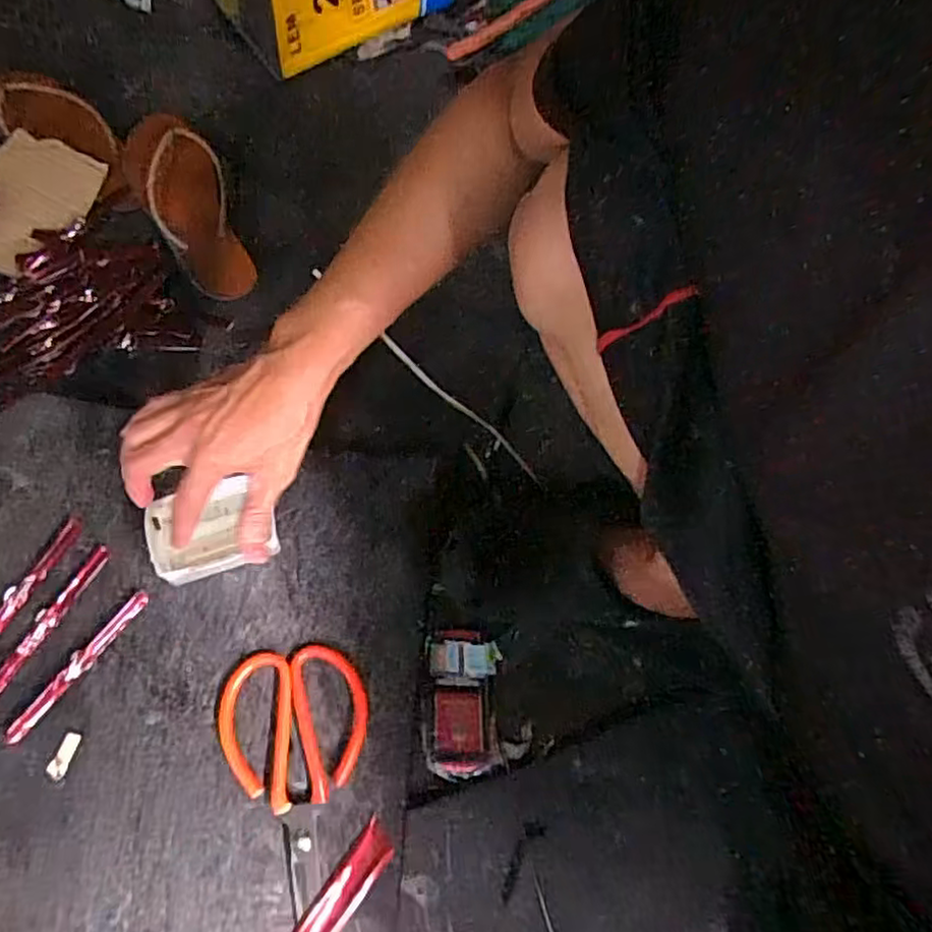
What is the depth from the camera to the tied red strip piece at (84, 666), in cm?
52.8
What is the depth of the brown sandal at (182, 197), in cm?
72.8
